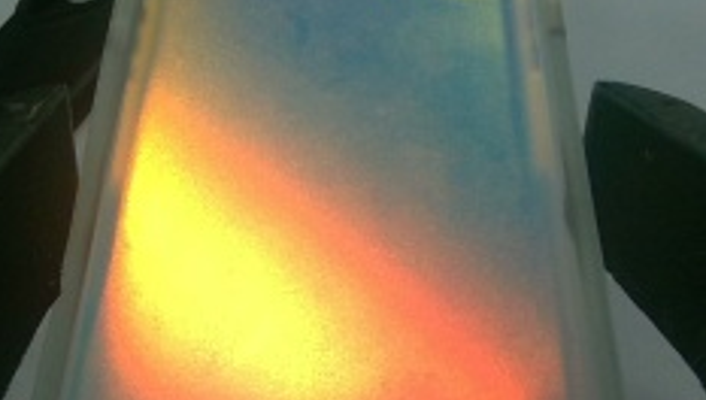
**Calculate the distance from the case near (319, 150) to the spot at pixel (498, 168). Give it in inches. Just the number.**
0.9

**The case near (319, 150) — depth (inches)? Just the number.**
3.5

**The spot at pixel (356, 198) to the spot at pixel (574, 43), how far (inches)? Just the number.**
5.0

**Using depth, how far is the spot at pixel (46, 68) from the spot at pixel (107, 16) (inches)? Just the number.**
1.2

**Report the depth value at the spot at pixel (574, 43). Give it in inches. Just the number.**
7.4

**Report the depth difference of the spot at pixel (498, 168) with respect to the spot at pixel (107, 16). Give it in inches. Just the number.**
-6.1

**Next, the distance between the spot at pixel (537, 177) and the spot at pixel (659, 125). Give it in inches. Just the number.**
0.6

